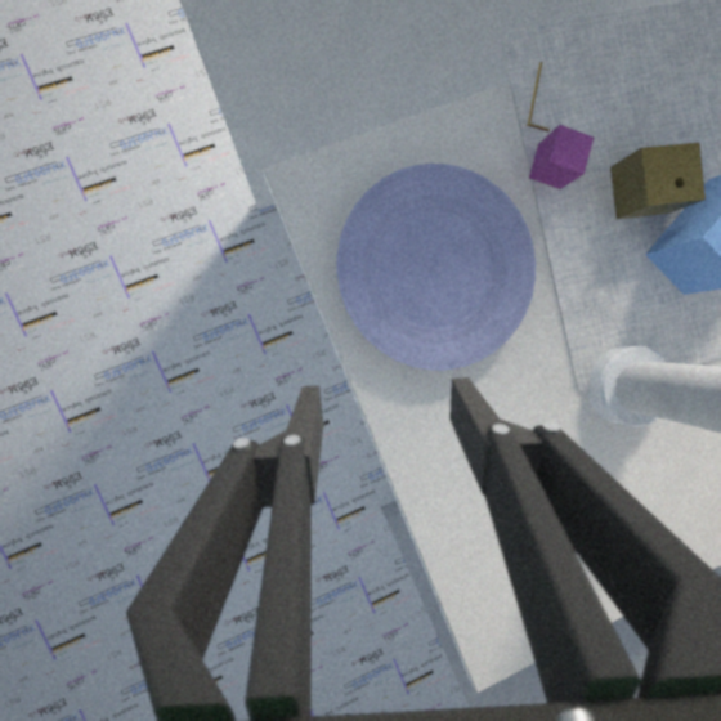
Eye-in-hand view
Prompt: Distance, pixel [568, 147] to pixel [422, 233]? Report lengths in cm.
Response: 16.5cm.

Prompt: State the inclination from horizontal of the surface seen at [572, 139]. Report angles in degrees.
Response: 0°.

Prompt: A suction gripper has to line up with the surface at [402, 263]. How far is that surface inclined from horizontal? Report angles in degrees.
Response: 0°.

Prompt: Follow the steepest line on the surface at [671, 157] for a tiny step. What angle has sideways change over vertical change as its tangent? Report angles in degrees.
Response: 90°.

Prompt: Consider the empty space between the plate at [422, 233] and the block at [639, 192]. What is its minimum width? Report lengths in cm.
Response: 11.5cm.

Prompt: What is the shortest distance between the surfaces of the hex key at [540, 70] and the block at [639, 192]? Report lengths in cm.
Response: 8.2cm.

